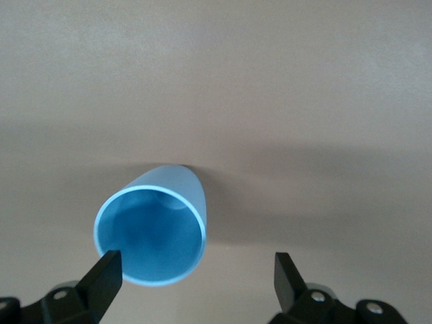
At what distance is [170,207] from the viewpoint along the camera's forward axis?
28.5 centimetres

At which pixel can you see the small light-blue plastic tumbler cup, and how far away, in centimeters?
(152, 233), 24.1 centimeters

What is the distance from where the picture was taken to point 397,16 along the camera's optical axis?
0.772 ft

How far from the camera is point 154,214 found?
0.265m

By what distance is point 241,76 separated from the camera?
0.823 feet

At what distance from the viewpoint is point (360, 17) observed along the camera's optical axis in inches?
9.29

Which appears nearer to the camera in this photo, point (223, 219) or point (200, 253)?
point (200, 253)

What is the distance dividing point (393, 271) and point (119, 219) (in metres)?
0.308

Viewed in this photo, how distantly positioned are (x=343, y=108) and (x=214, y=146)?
133 millimetres

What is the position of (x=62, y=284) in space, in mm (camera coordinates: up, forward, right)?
(-147, 314, -188)

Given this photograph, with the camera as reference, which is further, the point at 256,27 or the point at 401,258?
the point at 401,258

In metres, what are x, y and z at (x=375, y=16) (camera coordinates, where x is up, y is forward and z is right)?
(0.133, 0.236, 0.143)

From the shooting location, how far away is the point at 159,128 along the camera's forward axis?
26.5 cm

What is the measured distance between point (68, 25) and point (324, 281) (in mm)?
383

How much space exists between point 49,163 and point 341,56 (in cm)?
31.4

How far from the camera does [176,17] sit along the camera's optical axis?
0.239 metres

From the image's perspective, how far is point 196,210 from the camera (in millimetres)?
179

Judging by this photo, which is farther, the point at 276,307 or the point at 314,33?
the point at 276,307
